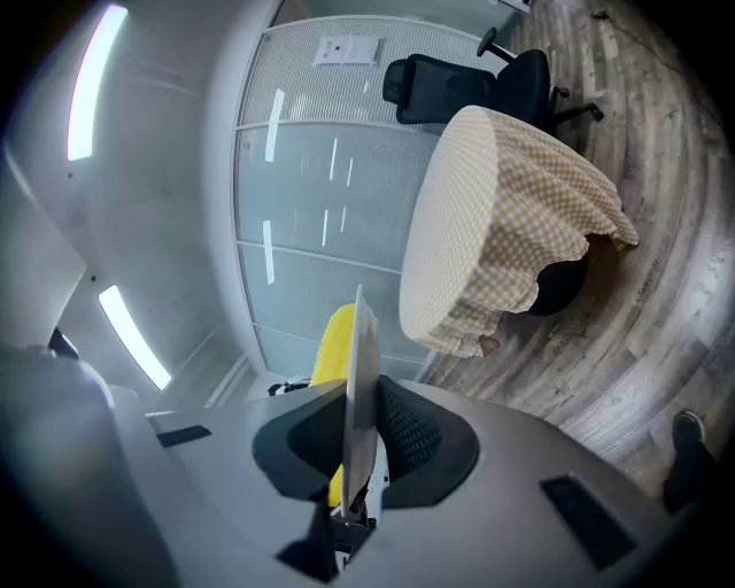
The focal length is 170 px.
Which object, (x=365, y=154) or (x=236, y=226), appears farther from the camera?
(x=236, y=226)

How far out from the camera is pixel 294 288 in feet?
5.595

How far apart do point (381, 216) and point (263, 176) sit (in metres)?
1.080

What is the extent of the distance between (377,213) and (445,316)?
43.55 inches

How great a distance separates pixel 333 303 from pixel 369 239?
0.750m

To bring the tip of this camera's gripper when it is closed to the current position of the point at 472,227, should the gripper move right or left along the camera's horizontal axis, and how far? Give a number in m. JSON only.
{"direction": "right", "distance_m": 0.236}

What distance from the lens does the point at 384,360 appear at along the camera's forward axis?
82.31 inches

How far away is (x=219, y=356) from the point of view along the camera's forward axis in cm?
237.8

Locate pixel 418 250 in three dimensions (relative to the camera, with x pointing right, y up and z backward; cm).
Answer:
(24.0, 21.0, -82.1)

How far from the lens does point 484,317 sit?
1.261 ft

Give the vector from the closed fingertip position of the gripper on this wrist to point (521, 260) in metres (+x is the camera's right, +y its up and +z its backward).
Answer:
(0.339, 0.126, -0.197)

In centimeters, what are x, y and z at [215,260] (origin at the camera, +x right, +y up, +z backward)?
(-180.3, 39.2, -161.7)

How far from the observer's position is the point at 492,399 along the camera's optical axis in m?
0.901

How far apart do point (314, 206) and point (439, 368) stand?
2.016m

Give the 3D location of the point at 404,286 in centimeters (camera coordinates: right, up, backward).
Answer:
(20.4, 4.1, -99.6)

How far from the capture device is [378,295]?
163.3cm

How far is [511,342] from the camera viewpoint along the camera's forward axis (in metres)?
0.892

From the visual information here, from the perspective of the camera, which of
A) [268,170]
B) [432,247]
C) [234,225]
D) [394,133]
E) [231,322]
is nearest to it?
[432,247]

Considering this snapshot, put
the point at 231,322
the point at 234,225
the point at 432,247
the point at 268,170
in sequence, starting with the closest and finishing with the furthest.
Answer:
1. the point at 432,247
2. the point at 268,170
3. the point at 234,225
4. the point at 231,322

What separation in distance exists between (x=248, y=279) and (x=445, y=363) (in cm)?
232.5

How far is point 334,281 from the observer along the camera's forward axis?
1.610 metres

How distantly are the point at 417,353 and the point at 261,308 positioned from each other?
6.442 feet

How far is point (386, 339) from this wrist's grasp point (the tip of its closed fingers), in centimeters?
187.0

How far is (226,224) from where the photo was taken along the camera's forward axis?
4.591ft

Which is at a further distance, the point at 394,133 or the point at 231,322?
the point at 231,322

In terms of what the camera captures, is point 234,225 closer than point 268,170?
No

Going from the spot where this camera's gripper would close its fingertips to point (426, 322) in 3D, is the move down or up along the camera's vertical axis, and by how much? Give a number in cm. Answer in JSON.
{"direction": "down", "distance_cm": 3.7}
